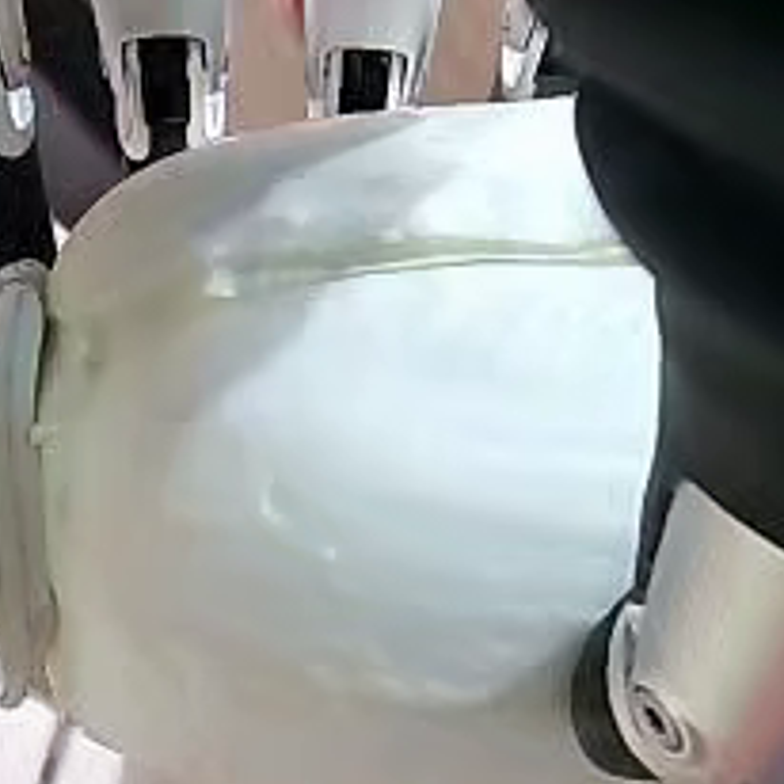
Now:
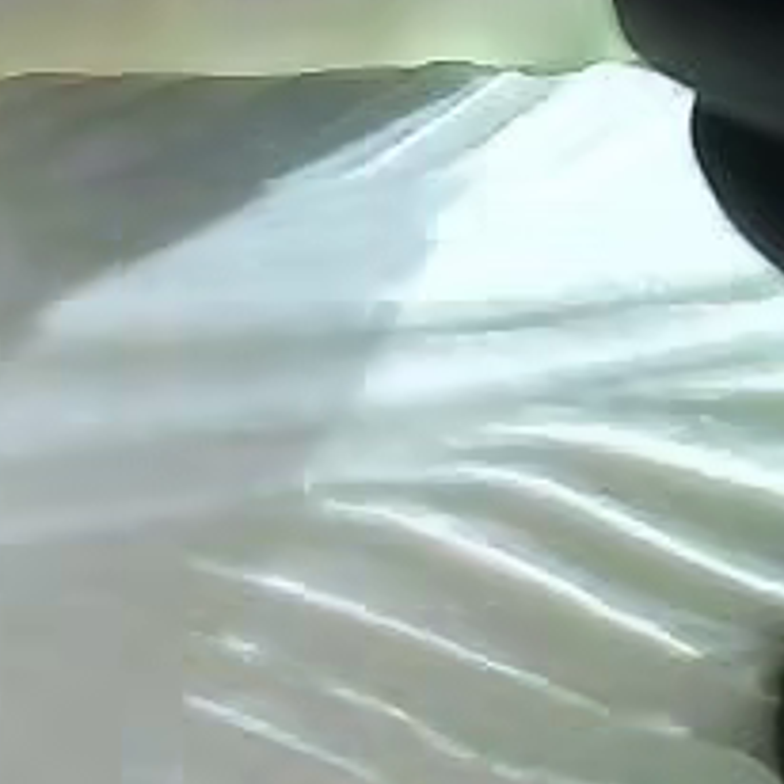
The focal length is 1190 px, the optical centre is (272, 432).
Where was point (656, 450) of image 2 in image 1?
out of view
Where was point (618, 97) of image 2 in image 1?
out of view
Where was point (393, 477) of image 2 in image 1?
hidden
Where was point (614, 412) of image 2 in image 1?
out of view
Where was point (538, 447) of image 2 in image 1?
hidden
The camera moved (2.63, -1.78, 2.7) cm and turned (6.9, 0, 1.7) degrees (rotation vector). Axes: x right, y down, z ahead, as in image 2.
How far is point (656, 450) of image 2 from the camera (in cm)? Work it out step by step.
Same point in image 1: out of view, so can't triangulate
Depth ≈ 10.9 cm
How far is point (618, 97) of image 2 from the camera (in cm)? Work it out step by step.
Same point in image 1: out of view, so can't triangulate
Depth ≈ 12.3 cm
